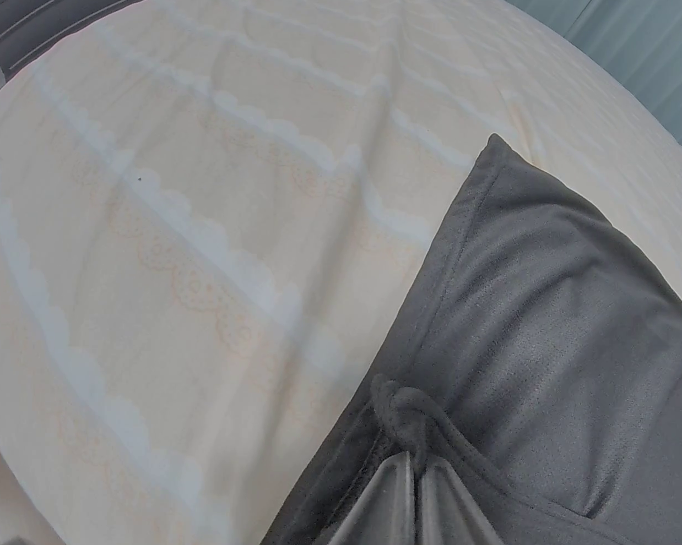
Work out which of point [639, 98] and point [398, 127] is closer to the camera.
[a] point [639, 98] [b] point [398, 127]
-> b
What's the camera's distance to point [488, 413]?
[a] 4 centimeters [b] 6 centimeters [c] 10 centimeters [d] 2 centimeters
-> c
What depth would a depth sensor at the camera report for point [268, 130]?
[a] 10 centimeters [b] 3 centimeters [c] 17 centimeters [d] 5 centimeters
-> c
